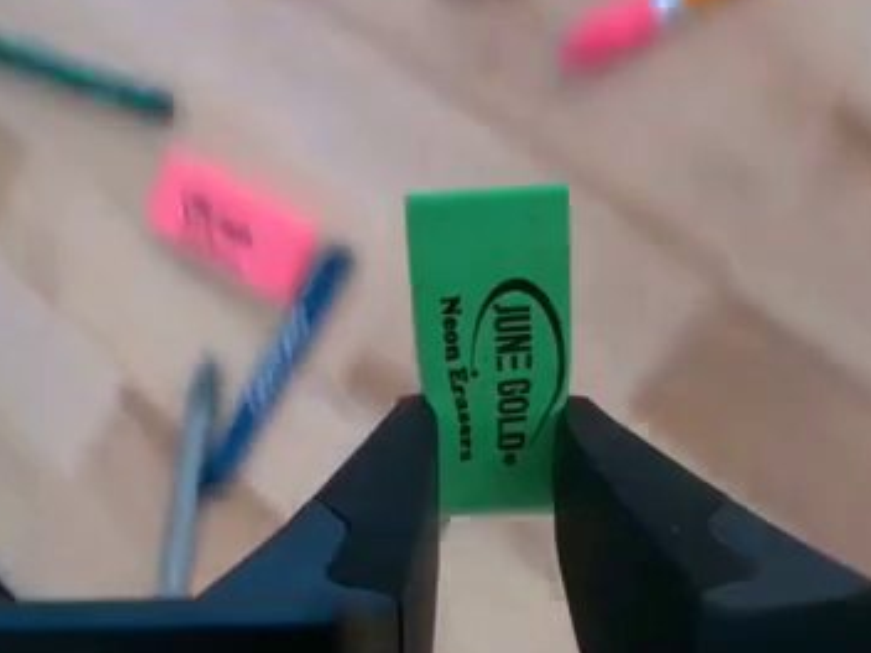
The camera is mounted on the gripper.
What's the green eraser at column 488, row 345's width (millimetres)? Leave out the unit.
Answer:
18
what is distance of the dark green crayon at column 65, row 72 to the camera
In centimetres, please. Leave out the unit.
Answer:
24.3
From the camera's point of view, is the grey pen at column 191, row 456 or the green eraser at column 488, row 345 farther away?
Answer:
grey pen
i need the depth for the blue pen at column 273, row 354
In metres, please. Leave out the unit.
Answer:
0.229
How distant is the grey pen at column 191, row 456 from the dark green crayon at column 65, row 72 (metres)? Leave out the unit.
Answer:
0.123
